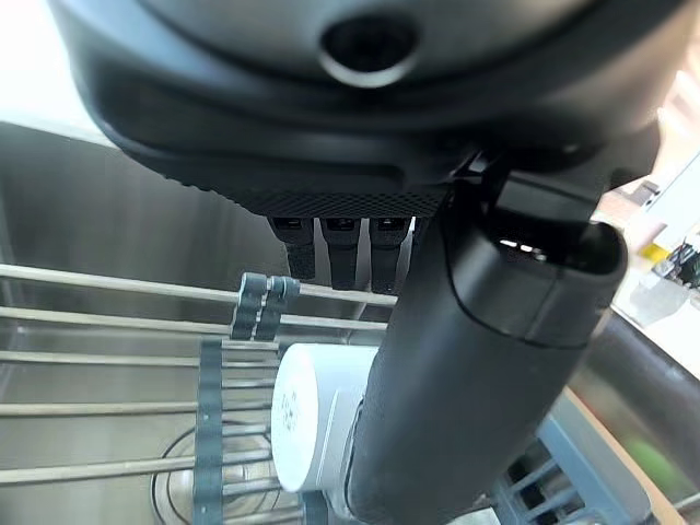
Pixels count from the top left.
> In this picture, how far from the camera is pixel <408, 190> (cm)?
7.2 centimeters
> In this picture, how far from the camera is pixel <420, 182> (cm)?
6.2 centimeters
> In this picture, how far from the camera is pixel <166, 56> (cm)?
4.2 centimeters
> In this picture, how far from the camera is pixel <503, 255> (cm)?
4.9 centimeters
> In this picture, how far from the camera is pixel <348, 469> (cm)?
12.2 centimeters
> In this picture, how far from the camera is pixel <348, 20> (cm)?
3.9 centimeters
